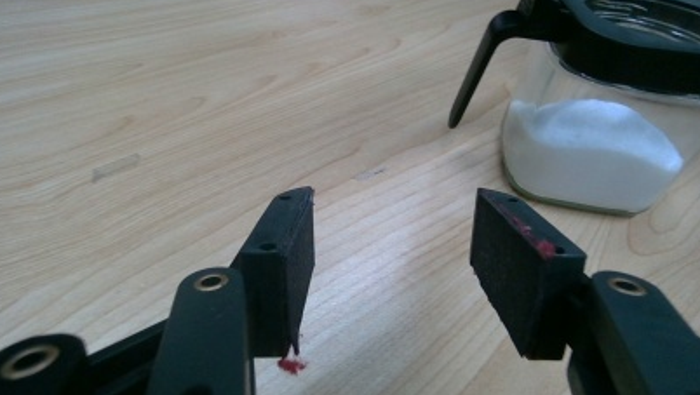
quick q: the surface at (x=467, y=213) farther from cam than the surface at (x=316, y=28)? Yes or no?
Answer:
no
Could you check which is nearer to the camera, the surface at (x=329, y=152) or the surface at (x=176, y=256)?
Answer:
surface at (x=176, y=256)
How far back from the lens is the surface at (x=657, y=303)? Report lengths in cm. Digits only.
Answer:
6.0
